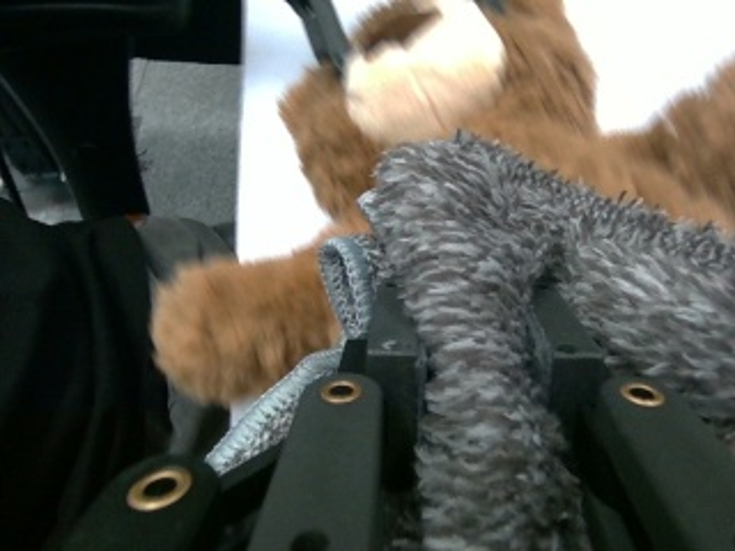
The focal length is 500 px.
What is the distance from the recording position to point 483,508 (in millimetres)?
67

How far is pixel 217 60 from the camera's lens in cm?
125.2

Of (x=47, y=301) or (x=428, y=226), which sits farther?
(x=47, y=301)

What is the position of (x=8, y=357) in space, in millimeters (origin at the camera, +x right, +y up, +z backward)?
(-179, -41, -266)

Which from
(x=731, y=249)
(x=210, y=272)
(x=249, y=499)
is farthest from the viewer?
(x=210, y=272)

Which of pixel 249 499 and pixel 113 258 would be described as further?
pixel 113 258

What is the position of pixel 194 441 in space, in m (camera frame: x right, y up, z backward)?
(-0.102, -0.099, -0.307)

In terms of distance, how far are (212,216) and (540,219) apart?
1206mm

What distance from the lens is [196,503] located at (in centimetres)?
5.6

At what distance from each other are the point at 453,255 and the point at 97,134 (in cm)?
46.1

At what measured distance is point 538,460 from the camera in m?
0.069

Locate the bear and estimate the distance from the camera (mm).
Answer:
(432, 79), 174 mm

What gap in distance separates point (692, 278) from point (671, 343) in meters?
0.014

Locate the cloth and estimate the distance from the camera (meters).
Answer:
(637,285), 0.090 meters

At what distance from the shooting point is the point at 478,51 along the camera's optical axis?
0.574ft

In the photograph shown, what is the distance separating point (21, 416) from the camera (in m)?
0.259

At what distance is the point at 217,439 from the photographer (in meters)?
0.314

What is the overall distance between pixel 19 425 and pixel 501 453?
0.885 feet

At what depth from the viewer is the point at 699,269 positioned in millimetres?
90
